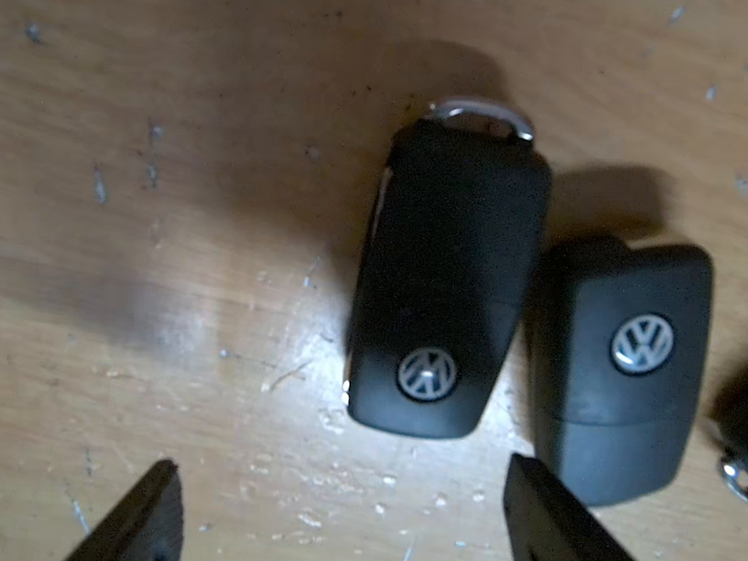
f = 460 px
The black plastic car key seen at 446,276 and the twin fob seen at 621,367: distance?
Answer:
4.4 centimetres.
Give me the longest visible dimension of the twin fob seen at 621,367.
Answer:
6.1 centimetres.
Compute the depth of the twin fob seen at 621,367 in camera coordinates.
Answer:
9.6 centimetres.
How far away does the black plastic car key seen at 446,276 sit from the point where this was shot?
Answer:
8.8 centimetres.
